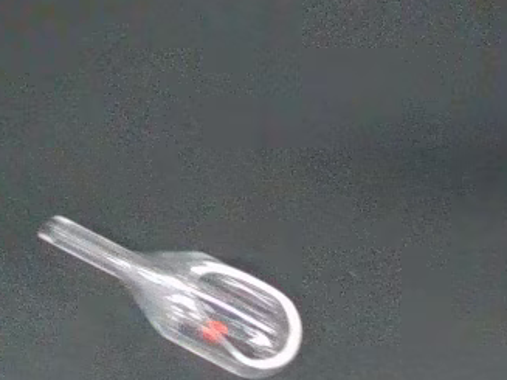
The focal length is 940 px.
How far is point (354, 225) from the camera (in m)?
0.406
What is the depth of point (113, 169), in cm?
40.1
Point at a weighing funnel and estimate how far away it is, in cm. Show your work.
Position in the image: (202, 306)
Opposite edges: (47, 220), (297, 354)
Span in pixels = √((297 - 47)² + (354 - 220)²) = 284 px
Real span ≈ 11.5 cm
Depth = focal length × real span / span in pixels = 940 × 11.5 / 284 = 38.1 cm
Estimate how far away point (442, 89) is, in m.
0.448
